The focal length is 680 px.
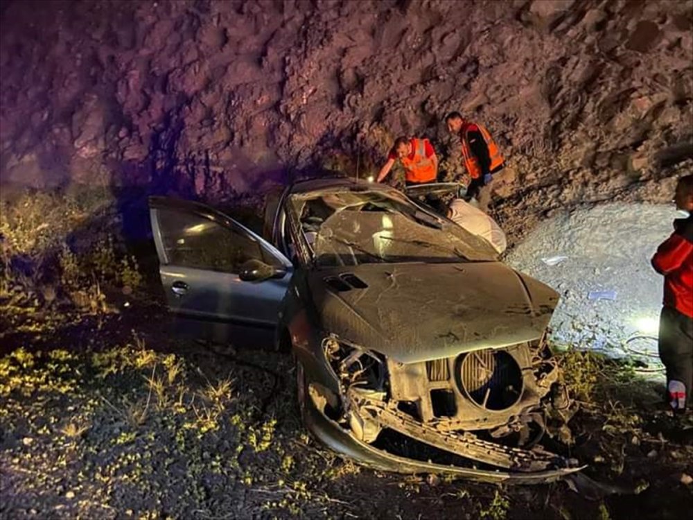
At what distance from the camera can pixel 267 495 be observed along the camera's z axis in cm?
381

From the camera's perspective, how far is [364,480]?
156 inches

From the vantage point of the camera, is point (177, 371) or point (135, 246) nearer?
point (177, 371)

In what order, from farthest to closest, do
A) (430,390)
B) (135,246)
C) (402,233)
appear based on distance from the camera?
(135,246) → (402,233) → (430,390)

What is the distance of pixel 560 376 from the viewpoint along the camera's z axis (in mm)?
4188

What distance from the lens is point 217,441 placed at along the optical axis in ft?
14.3

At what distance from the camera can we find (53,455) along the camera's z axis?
4.18 metres

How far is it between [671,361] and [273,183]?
7188mm

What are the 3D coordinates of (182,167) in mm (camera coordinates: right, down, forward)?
(-2687, -1517, 11102)

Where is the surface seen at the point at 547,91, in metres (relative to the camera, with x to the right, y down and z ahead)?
(2.90, -2.43, 9.74)

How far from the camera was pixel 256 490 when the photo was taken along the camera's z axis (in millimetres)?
3854

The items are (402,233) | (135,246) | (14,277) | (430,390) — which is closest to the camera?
(430,390)

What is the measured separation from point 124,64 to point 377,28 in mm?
4844

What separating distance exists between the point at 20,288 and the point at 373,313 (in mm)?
5334

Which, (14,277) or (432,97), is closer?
(14,277)

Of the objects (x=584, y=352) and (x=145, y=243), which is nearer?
(x=584, y=352)

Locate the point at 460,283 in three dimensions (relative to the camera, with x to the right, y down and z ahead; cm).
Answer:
(74, 15, 438)

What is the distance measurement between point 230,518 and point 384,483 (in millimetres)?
895

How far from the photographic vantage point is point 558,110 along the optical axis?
9.50 meters

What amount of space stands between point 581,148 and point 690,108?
142 centimetres

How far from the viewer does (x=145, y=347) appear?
582cm

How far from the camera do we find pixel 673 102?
29.2ft

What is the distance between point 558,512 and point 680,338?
61.2 inches
